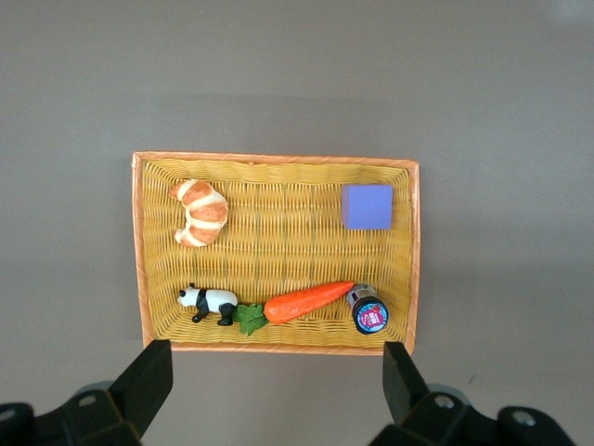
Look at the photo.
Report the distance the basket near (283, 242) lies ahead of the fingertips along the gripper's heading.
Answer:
398mm more.
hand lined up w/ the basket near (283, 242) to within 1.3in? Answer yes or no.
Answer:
yes
